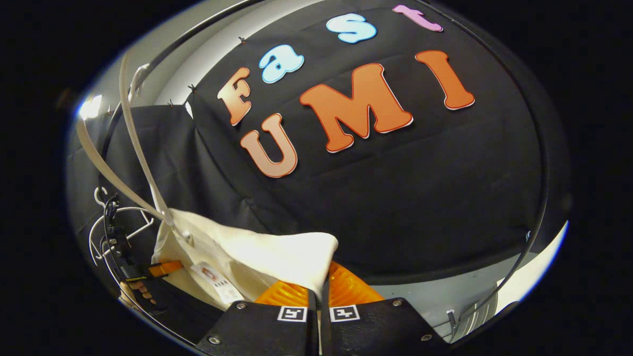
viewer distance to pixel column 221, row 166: 102.6 cm
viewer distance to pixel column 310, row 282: 9.7 cm
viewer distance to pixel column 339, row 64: 54.7 cm
